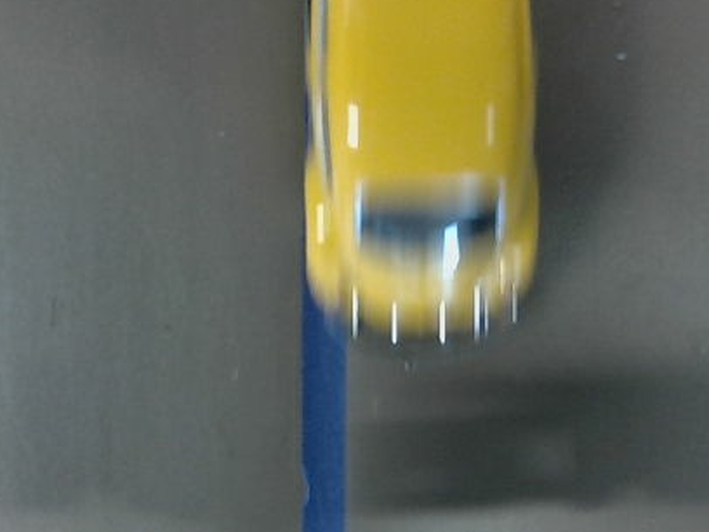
what's the real distance pixel [160, 192] to pixel [294, 176]
Roughly is fine. Tell me briefly.
=> Straight line: 31 millimeters.
Work out how far pixel [318, 16] is from the camera's viewpoint. Roughly is fine. Tell me briefly.
=> 151 millimeters, roughly.
How far does pixel [294, 176] lie from the point of view of this shot? Roughly is fine. Answer in a sentence.
=> Its depth is about 184 millimeters.
How far apart are pixel [576, 87] and pixel [89, 254] in real space, point to point? Roughly is fine. Tell me briefly.
=> About 117 millimeters apart.
distance camera pixel [160, 192]
Roughly is fine. Tell me briefly.
=> Somewhere near 184 millimeters.
I'd like to know the distance between pixel [318, 16] and pixel [237, 421]. Roughly is fine. Tell me briefly.
=> About 92 millimeters.
